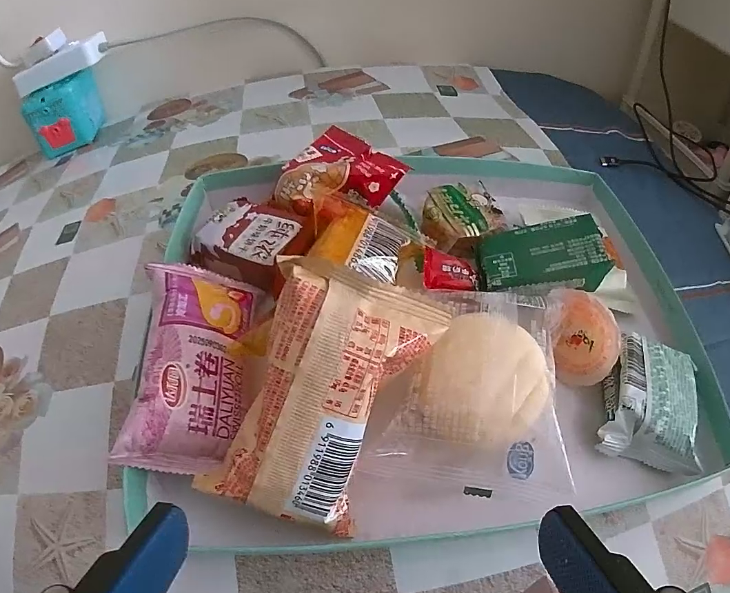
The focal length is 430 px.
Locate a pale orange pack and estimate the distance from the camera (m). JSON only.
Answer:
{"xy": [325, 379], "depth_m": 0.133}

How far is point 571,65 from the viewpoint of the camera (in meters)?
0.50

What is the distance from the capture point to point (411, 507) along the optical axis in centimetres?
16.2

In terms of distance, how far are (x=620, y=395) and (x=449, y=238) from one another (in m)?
0.13

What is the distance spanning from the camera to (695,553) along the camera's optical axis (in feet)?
0.45

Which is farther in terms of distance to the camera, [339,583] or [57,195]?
[57,195]

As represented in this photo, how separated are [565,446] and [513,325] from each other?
72 mm

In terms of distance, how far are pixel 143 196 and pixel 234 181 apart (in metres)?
0.10

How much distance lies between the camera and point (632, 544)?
5.75 inches

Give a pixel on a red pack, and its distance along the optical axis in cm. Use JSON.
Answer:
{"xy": [346, 172], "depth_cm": 23.6}

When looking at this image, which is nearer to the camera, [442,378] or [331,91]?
[442,378]

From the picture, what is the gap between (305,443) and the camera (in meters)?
0.13

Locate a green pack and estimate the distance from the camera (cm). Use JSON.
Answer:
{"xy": [542, 255], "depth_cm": 20.8}

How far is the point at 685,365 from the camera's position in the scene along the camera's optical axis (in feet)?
0.59

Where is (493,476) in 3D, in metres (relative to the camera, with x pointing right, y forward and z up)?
(0.058, 0.169, -0.077)

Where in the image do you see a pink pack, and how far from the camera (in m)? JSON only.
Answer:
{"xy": [194, 372], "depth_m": 0.159}

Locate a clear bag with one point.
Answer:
(480,393)

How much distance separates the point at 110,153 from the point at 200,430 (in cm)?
36.1

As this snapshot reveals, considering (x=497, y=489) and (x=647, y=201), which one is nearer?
(x=497, y=489)

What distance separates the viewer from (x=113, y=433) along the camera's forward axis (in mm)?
181

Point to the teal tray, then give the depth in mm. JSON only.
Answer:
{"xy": [491, 534], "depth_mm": 154}

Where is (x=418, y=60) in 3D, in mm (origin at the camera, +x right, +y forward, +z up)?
(67, 484, 308)

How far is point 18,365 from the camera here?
208mm
